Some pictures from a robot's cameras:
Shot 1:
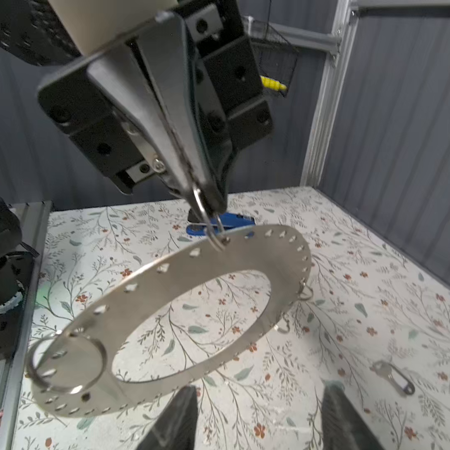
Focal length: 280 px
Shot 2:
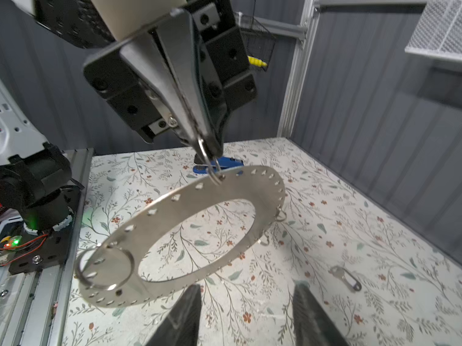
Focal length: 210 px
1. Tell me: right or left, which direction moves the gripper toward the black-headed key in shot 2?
right
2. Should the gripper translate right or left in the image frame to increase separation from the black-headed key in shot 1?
left
